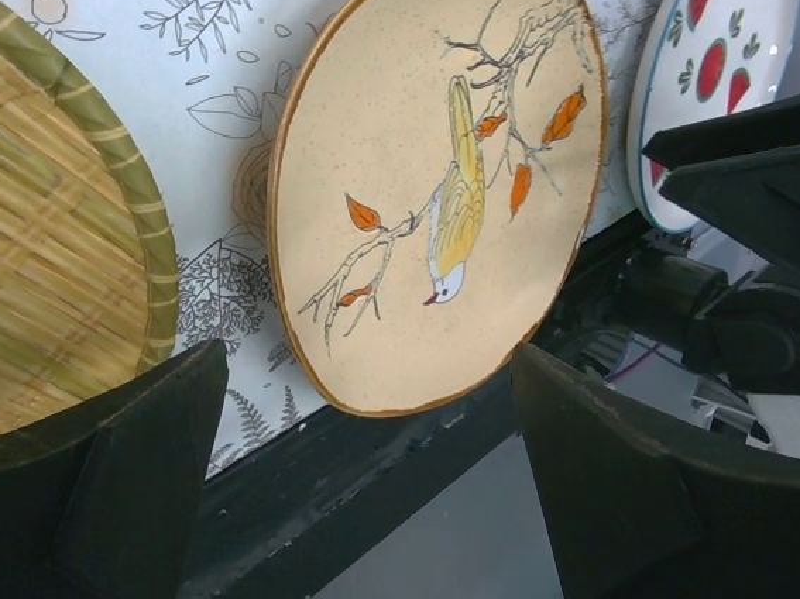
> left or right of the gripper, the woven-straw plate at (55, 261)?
left
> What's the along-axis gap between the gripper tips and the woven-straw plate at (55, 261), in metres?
0.021
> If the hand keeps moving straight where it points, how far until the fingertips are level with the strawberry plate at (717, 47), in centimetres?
28.0
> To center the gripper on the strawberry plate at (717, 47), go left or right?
right
